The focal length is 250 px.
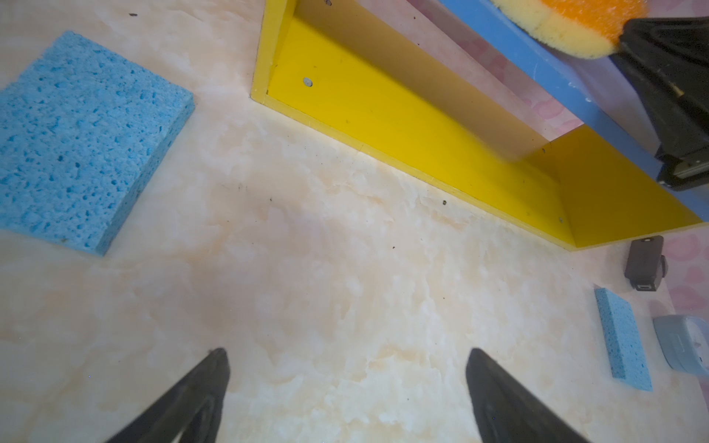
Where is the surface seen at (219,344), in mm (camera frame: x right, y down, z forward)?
(-79, 73, 156)

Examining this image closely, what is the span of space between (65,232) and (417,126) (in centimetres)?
30.8

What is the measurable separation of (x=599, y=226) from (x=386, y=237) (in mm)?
366

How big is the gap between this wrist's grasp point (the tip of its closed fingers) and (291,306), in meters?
0.097

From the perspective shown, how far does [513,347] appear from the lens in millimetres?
274

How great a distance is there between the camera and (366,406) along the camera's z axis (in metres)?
0.185

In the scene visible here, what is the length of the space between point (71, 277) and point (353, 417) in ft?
0.630

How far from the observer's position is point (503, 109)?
42.0 cm

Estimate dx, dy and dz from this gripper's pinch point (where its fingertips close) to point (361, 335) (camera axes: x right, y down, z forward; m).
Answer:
(0.014, 0.035, 0.106)

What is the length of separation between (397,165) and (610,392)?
40.8 cm

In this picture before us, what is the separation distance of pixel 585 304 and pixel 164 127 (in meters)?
0.554

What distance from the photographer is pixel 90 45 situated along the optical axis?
6.37 inches

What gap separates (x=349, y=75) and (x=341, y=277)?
0.203 metres

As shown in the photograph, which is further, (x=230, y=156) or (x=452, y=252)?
(x=452, y=252)

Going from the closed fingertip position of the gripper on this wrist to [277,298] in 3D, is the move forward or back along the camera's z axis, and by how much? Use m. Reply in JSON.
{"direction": "forward", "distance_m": 0.086}

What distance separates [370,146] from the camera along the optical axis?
9.98 inches

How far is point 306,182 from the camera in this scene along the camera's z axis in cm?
22.0

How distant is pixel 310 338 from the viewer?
18.2 cm

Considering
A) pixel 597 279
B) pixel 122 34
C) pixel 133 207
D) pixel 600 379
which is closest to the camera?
pixel 133 207

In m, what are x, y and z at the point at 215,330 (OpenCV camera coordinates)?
(-0.083, 0.065, 0.158)

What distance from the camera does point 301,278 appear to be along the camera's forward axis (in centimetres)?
19.2

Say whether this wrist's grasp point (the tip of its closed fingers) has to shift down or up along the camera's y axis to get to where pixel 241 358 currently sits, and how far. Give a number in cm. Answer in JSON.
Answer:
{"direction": "down", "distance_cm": 3.2}

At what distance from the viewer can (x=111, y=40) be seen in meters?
0.183

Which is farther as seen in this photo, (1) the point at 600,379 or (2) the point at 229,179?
(1) the point at 600,379

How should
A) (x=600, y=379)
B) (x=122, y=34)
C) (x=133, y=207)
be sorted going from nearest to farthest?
(x=133, y=207)
(x=122, y=34)
(x=600, y=379)

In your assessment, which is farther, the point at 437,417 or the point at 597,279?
the point at 597,279

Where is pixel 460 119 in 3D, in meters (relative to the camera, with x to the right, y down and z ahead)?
(0.162, -0.134, 0.347)
